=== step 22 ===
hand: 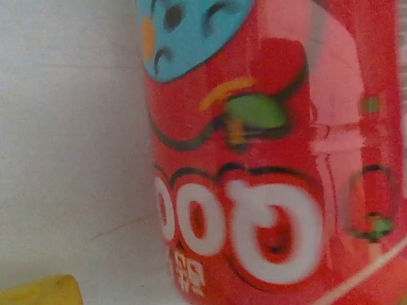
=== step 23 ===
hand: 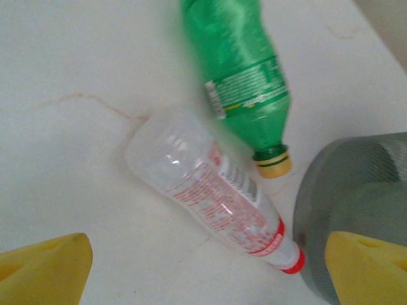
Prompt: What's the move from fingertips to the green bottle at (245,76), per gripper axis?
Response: Right: 2.7 centimeters, up: 4.4 centimeters and forward: 11.3 centimeters

